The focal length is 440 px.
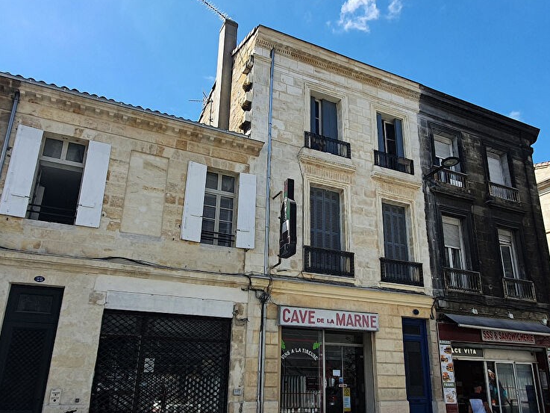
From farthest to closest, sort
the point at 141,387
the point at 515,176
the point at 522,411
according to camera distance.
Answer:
the point at 515,176, the point at 522,411, the point at 141,387

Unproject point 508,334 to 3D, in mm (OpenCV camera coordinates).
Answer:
(7340, 4014, 13474)

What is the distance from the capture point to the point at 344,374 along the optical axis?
38.2ft

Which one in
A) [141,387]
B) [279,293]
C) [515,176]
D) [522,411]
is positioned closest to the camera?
[141,387]

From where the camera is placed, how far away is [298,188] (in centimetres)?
1262

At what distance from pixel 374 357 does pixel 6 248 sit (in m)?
9.16

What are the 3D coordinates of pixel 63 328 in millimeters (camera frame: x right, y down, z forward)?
(-4319, 2515, 9019)

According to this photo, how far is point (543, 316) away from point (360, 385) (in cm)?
765

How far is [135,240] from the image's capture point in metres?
10.2

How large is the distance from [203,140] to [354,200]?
15.7ft

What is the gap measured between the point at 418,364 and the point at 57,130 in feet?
37.0

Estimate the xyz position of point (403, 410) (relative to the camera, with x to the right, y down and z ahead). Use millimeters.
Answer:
(3457, 5477, 11483)

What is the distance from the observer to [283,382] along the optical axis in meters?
10.9

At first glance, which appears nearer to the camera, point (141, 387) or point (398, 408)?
point (141, 387)

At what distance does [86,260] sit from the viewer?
31.3ft

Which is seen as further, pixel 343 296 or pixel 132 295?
pixel 343 296

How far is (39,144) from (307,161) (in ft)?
22.4

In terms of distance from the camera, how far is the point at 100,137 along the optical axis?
35.3ft

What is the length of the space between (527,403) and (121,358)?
12.7 meters

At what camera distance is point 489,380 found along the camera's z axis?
1334 centimetres

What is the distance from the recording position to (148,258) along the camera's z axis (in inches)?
402

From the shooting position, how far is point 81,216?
9.94 m

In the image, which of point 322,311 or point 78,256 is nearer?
point 78,256
